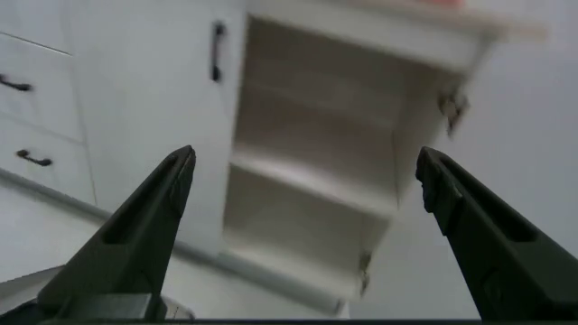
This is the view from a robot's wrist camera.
[INFO] the point at (545, 88) camera distance: 12.0 inches.
[INFO] lens-to-point at (47, 92) distance: 27.5 inches.
[INFO] nearest to cam (the point at (444, 145)|the point at (307, 284)): The point at (444, 145).
[INFO] the point at (314, 69) / the point at (236, 287) distance: 27.0 inches.
[INFO] the point at (550, 98) range from camera: 11.6 inches.
[INFO] the point at (236, 287) camera depth: 33.0 inches.
[INFO] measured depth of the point at (314, 69): 35.7 inches.
